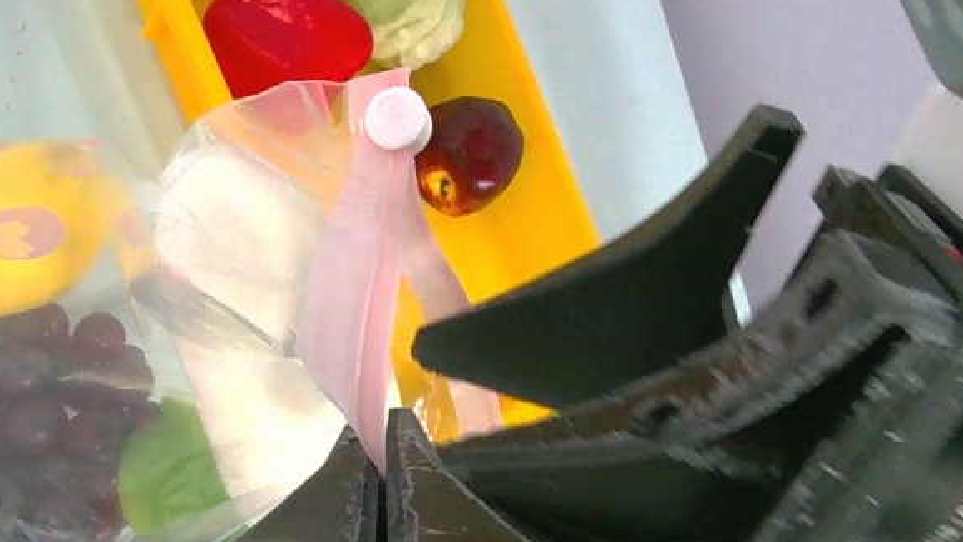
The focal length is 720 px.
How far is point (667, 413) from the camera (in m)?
0.132
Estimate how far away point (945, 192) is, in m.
0.139
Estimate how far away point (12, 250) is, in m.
0.324
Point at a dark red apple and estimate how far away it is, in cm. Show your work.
Pixel: (469, 160)
Edge pixels: (451, 214), (487, 98)
Span in the image = sqrt((487 - 451)^2 + (214 - 98)^2) = 121 px
Real span: about 7.8 cm
Distance from the camera = focal length * real span / span in the image = 720 * 7.8 / 121 = 46.4 cm
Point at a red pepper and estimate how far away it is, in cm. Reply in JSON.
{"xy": [288, 35], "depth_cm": 38.9}
